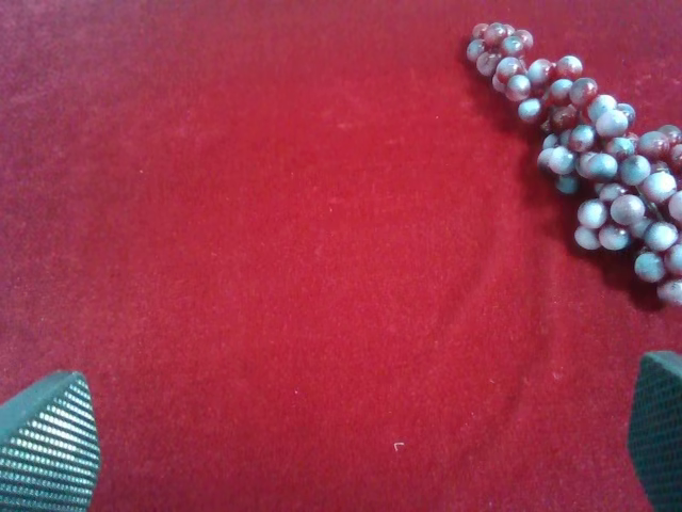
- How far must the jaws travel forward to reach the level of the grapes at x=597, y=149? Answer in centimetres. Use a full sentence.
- Only counting the approach direction, the grapes at x=597, y=149 is forward of the fingertip plane by 31.4 cm.
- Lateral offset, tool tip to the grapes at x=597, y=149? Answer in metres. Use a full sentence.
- To line the gripper up with the grapes at x=597, y=149, it needs to move 0.163 m right.
